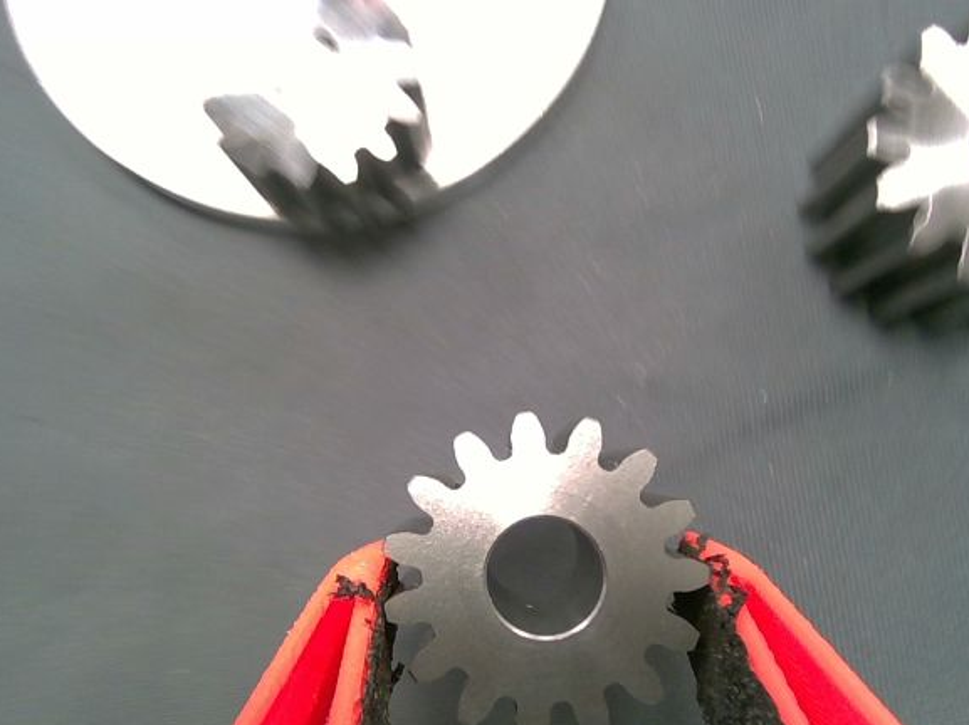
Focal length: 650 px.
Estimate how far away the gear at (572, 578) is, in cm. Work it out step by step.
Physical size ≈ 3.5 cm
Endpoints: (424, 578), (706, 578)
Size in pixels = 706 − 424 = 282 px
Distance from the camera = focal length × physical size ÷ size in pixels = 650 × 3.5 ÷ 282 = 8.1 cm
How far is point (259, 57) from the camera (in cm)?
15.5
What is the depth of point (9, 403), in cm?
14.6
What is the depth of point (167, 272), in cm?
14.7
